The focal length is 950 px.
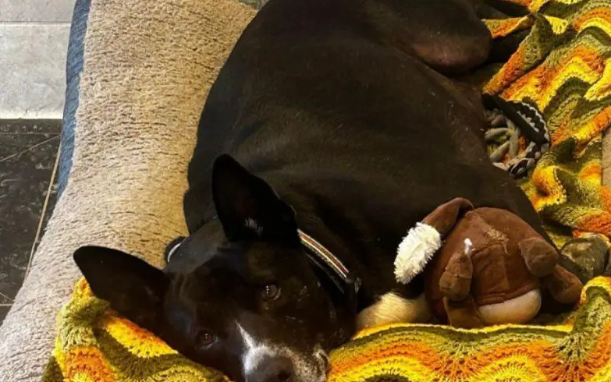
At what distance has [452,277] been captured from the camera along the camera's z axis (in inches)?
59.9

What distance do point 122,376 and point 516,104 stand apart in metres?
1.35

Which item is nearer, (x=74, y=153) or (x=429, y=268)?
(x=429, y=268)

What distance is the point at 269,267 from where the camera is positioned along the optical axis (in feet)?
4.86

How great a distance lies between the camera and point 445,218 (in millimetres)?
1611

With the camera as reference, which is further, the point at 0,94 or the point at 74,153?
the point at 0,94

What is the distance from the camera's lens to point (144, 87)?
2.48 metres

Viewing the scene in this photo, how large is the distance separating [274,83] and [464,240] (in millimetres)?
675

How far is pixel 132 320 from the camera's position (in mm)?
1540

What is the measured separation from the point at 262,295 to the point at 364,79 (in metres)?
0.76

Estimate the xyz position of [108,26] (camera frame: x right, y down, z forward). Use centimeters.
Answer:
(-54, -45, 262)

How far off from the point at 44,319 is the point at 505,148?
1.18m

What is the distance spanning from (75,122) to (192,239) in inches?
36.1

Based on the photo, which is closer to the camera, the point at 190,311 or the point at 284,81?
the point at 190,311

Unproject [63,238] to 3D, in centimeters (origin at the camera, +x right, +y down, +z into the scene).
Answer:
(-50, 10, 197)

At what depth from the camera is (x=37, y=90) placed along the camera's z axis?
10.4 ft

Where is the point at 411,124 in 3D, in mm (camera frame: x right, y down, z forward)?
(226, -142, 2010)

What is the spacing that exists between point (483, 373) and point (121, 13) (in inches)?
64.8

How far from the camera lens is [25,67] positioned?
3.14 m

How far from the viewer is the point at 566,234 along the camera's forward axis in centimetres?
204

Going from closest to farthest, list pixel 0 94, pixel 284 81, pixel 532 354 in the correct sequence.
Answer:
pixel 532 354, pixel 284 81, pixel 0 94

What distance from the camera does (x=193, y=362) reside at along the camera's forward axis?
1.49 m

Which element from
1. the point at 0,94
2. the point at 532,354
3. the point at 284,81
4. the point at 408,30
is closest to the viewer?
the point at 532,354
